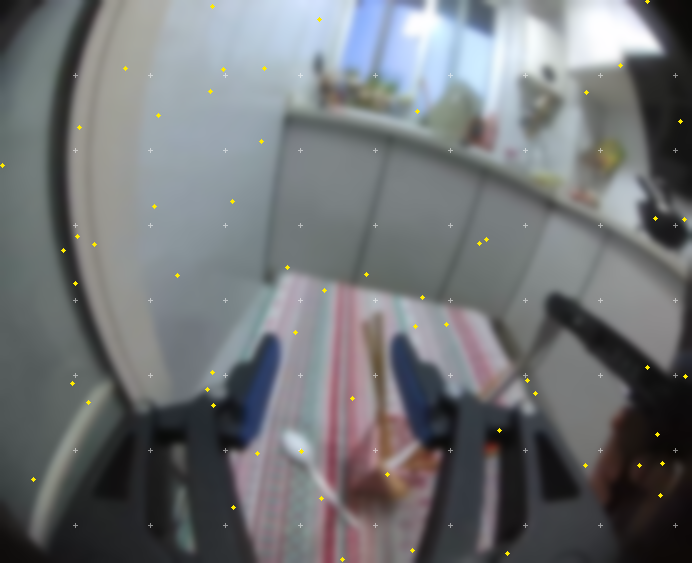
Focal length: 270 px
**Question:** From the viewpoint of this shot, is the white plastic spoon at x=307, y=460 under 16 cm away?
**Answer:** no

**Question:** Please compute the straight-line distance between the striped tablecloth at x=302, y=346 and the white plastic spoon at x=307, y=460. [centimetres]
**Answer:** about 21.9 cm

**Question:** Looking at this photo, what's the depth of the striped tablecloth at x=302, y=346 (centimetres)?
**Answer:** about 46.7 cm

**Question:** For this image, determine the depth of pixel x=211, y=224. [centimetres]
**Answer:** about 52.0 cm

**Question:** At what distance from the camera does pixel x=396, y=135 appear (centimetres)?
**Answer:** about 84.9 cm

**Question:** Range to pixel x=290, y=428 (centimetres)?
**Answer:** about 31.4 cm

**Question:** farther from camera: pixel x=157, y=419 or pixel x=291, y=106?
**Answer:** pixel x=291, y=106

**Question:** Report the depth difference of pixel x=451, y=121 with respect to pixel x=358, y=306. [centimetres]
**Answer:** about 49.7 cm

